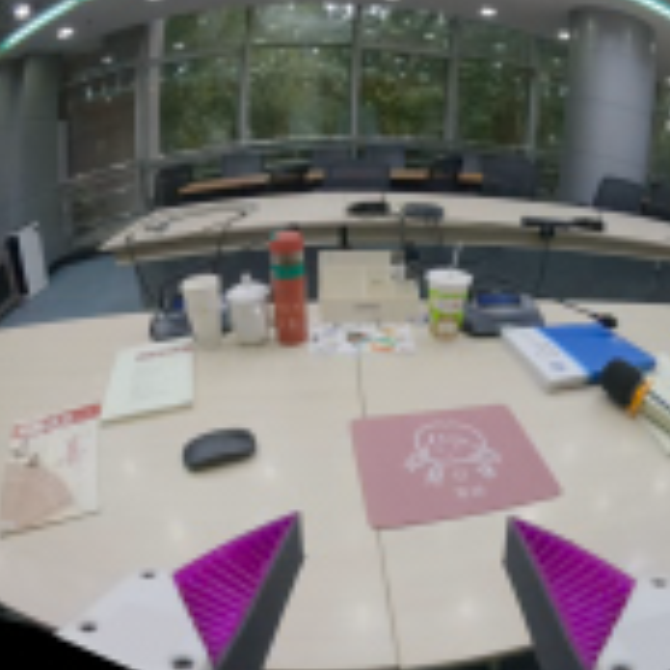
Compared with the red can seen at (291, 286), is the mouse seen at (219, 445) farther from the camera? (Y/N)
N
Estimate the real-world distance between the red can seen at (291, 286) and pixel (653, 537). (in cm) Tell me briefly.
The distance separating the red can seen at (291, 286) and pixel (653, 537) is roughly 73.4 cm.
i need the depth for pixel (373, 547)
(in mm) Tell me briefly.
Measured from the camera, pixel (373, 547) is 429 mm away.
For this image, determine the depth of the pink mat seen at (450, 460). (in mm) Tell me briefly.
The camera sees the pink mat seen at (450, 460) at a depth of 542 mm.
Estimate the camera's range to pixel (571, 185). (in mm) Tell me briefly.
Measured from the camera, pixel (571, 185) is 3805 mm away.
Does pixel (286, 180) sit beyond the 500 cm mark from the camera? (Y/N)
N
